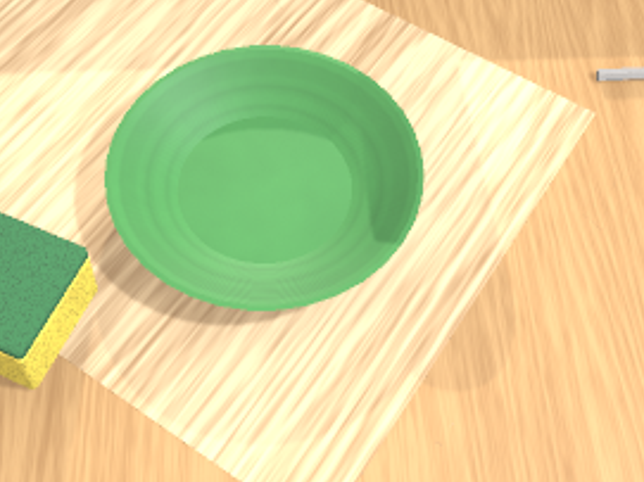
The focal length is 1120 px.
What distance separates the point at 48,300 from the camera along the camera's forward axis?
1.660 ft

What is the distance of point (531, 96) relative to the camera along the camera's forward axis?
0.622 meters

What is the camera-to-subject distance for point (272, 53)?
0.605 m

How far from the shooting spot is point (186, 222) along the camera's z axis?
57.0 centimetres

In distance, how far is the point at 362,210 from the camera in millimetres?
572

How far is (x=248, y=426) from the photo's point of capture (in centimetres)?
52.2

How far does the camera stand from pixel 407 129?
0.580 metres

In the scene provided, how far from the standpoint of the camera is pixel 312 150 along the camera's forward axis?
0.595 metres

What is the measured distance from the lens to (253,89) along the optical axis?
1.987ft
